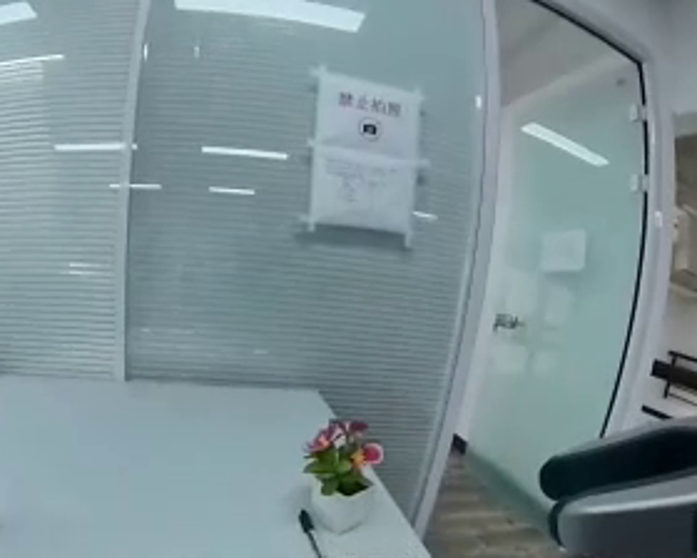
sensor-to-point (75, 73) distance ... 3 feet.
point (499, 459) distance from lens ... 7 feet.
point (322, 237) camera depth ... 4 feet.
